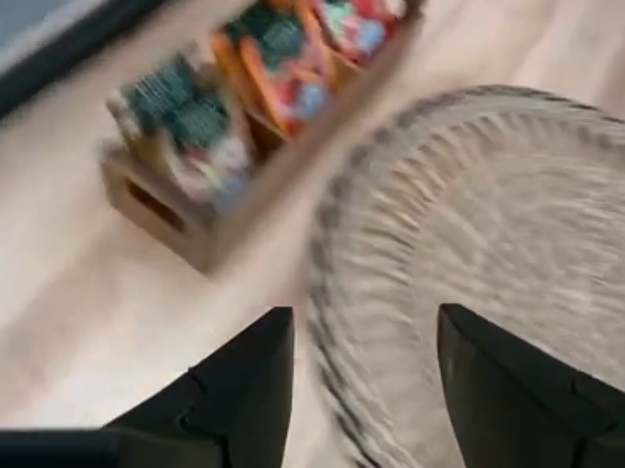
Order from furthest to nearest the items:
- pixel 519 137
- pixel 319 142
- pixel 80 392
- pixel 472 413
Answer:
pixel 519 137 > pixel 319 142 > pixel 80 392 > pixel 472 413

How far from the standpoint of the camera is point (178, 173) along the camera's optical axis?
284mm

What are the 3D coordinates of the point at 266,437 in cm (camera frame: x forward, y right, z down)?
(7.9, -0.7, 3.1)

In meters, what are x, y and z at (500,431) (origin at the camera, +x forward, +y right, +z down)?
(0.077, 0.028, 0.029)

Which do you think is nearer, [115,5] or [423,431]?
[423,431]

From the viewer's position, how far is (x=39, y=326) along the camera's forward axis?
0.945ft

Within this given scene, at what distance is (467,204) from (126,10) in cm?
28.2

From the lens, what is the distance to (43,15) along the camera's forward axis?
38.1 centimetres

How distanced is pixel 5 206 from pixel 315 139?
0.194m

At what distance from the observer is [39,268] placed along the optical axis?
11.93 inches

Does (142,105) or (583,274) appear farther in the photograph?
(583,274)

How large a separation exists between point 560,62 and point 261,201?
0.321 meters

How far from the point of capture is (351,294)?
0.328 metres

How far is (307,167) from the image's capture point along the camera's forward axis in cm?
37.3

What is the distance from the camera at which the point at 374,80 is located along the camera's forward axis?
1.265 ft

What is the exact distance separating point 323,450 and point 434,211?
0.177m

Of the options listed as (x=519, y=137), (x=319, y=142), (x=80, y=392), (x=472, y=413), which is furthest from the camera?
(x=519, y=137)

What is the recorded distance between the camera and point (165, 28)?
0.399 meters

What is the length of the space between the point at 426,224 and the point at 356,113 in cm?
9.9

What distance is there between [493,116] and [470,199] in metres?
0.085

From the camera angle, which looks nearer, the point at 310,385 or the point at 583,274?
the point at 310,385

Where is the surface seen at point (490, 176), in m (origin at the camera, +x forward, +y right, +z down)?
(0.394, 0.133, -0.043)

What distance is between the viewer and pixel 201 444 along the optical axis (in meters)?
0.056
